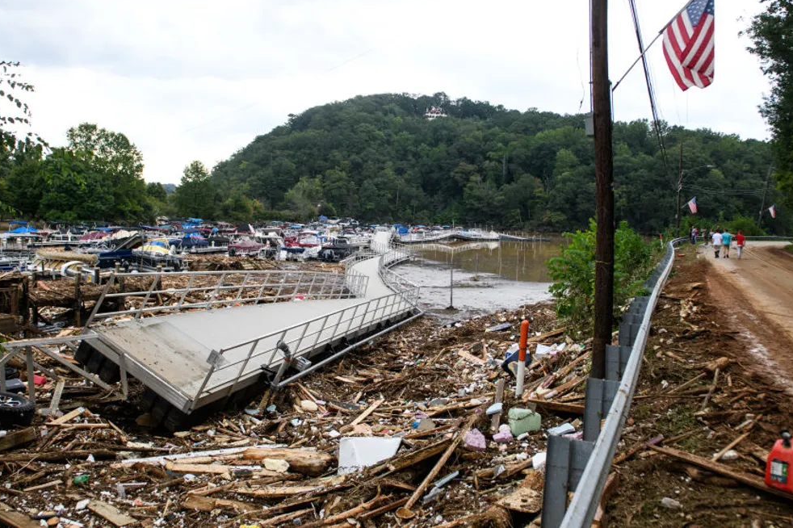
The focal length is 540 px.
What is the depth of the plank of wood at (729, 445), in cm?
497.7
